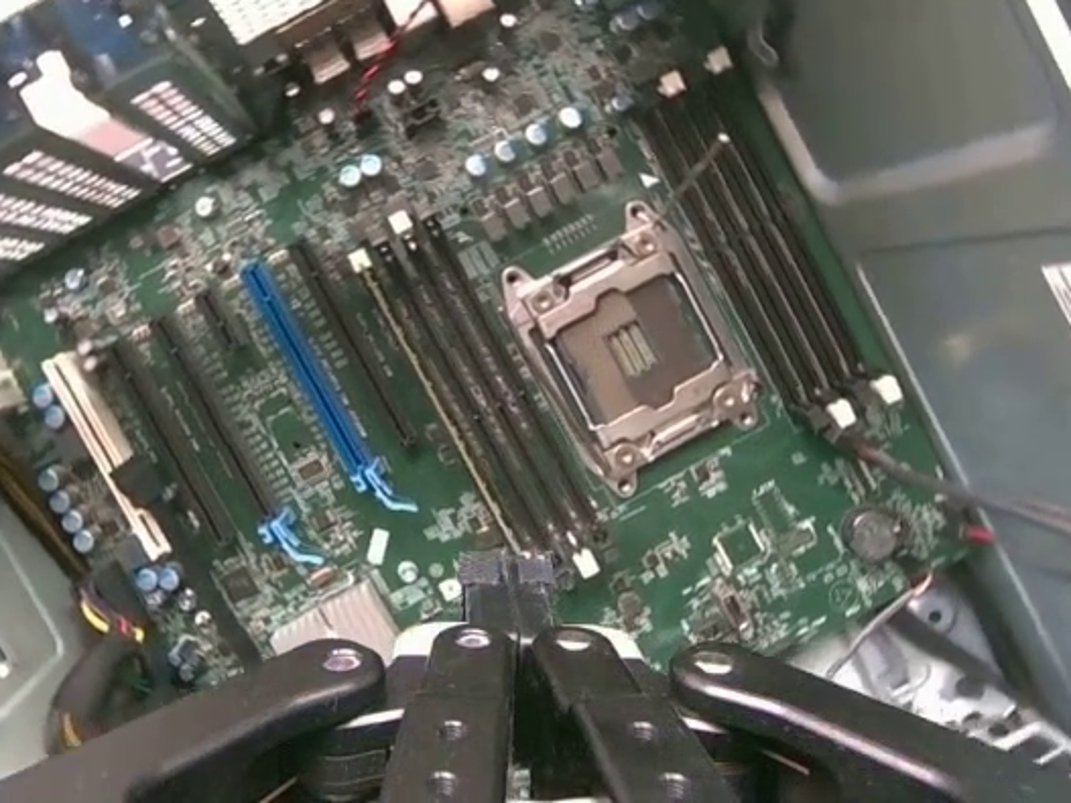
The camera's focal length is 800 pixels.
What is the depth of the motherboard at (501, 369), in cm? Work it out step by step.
Real size ≈ 30.5 cm
Endpoints: (136, 569), (807, 203)
Size in pixels = sqrt((807 - 136)^2 + (569 - 203)^2) = 764 px
Depth = focal length * real size / size in pixels = 800 * 30.5 / 764 = 31.9 cm
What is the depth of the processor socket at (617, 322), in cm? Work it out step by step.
Real size ≈ 8.4 cm
Endpoints: (582, 258), (684, 442)
Size in pixels = sqrt((684 - 582)^2 + (442 - 258)^2) = 210 px
Depth = focal length * real size / size in pixels = 800 * 8.4 / 210 = 32.0 cm
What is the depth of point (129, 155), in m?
0.260
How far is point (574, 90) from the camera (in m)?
0.317
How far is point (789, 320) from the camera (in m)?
0.321
